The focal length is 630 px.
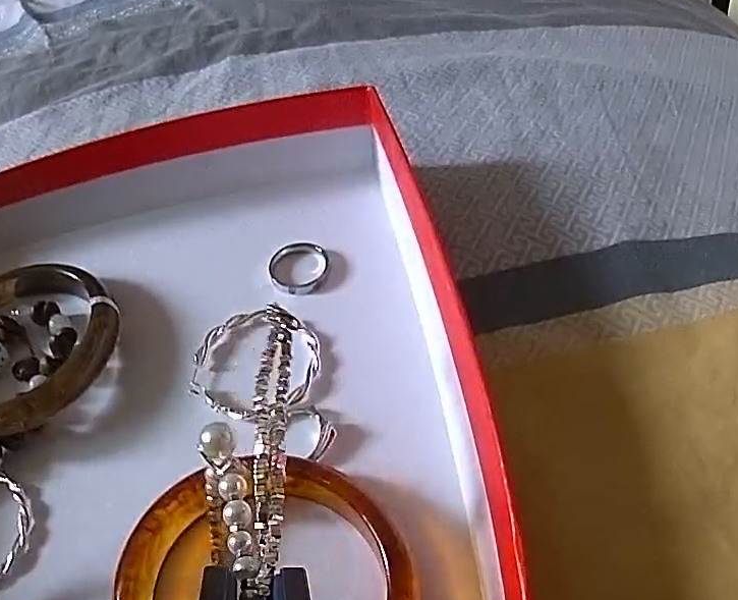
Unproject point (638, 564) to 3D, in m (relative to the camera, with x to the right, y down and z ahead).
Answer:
(0.071, 0.062, 0.138)

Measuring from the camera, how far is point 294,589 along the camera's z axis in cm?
10.2

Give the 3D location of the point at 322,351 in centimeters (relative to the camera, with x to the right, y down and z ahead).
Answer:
(-1.4, 1.6, 19.1)

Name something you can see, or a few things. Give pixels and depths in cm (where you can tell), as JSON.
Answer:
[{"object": "red box lid", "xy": [484, 445], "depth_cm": 13.5}, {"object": "twisted silver hoop", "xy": [207, 349]}, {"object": "amber bangle", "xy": [380, 539]}, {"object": "silver ring", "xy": [300, 267]}]

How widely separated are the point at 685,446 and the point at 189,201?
0.627 ft

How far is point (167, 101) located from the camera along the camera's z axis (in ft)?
0.976

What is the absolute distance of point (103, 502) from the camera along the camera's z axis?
6.32 inches

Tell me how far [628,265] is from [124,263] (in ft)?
0.588

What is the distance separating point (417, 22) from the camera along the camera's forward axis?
34.3cm

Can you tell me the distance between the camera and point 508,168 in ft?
0.791

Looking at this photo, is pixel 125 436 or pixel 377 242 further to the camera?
pixel 377 242

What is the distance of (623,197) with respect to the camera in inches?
9.02

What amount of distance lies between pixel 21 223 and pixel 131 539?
0.486 feet

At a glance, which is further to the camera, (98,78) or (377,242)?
(98,78)

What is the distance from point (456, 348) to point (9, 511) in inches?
5.41

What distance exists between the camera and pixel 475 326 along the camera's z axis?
0.193 metres

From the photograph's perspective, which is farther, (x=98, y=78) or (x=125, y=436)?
(x=98, y=78)

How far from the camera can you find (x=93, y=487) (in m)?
0.164
